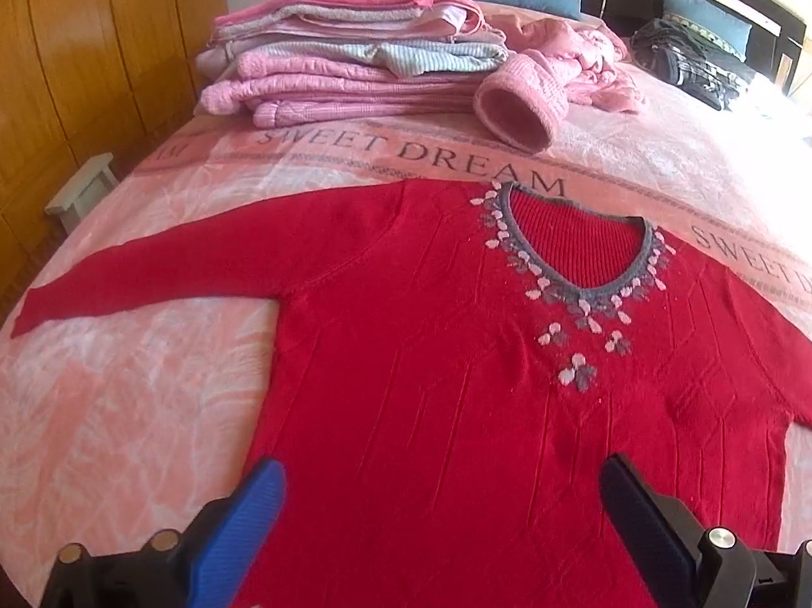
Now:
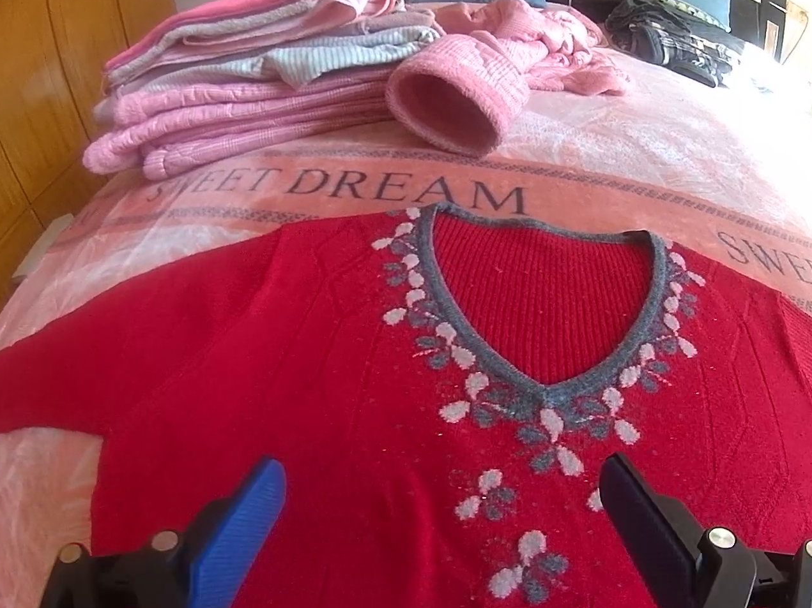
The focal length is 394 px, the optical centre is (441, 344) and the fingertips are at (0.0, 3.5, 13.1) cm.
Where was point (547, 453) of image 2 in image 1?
[582, 319]
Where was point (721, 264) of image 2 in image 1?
[689, 244]
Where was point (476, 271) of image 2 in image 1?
[537, 226]
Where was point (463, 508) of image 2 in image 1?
[542, 339]
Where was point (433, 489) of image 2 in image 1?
[525, 328]
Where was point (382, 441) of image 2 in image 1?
[494, 304]
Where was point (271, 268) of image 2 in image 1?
[403, 205]
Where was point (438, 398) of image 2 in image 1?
[523, 287]
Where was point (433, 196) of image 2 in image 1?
[505, 176]
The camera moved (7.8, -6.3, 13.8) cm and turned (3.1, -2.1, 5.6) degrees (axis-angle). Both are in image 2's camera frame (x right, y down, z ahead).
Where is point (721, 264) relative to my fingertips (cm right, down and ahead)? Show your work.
In image 1: (689, 244)
Lens distortion: too large to triangulate
Estimated depth ≈ 23.0 cm
Right of the camera ≈ 20.5 cm
Down from the camera ≈ -5.9 cm
From the fingertips = (right, down, depth) − fingertips = (20.5, -5.9, 23.0) − (0.0, 3.5, 13.1) = (20.5, -9.4, 9.9) cm
Would closing now pinch that exact spot? no
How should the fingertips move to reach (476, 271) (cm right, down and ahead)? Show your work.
In image 1: (537, 226)
Lens distortion: too large to triangulate
Estimated depth ≈ 24.0 cm
Right of the camera = (x − centre x) × depth ÷ focal length = (476 − 441) × 24.0 ÷ 394 = 2.1 cm
Down from the camera = (y − centre y) × depth ÷ focal length = (271 − 344) × 24.0 ÷ 394 = -4.4 cm
From the fingertips = (right, down, depth) − fingertips = (2.1, -4.4, 24.0) − (0.0, 3.5, 13.1) = (2.1, -7.9, 10.9) cm
Would closing now pinch that exact spot? no
